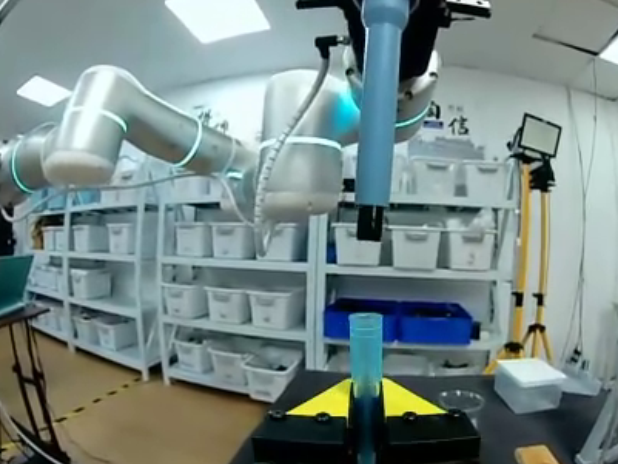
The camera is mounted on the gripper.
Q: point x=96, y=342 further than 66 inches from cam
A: Yes
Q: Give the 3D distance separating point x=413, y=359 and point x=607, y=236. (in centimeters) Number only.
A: 196.8
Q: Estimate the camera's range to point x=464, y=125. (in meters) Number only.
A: 2.237
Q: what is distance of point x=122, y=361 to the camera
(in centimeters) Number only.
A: 226.5
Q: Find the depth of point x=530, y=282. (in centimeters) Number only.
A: 197.9
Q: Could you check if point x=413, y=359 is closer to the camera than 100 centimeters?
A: No
